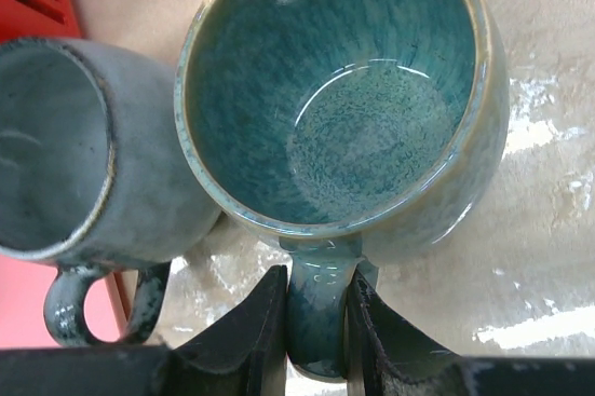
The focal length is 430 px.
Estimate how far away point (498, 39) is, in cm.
11.5
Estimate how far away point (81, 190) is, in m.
0.205
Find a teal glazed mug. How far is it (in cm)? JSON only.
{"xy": [340, 91], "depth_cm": 16.6}
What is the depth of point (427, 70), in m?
0.152
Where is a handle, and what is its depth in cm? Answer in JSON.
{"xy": [65, 303], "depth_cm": 15.6}
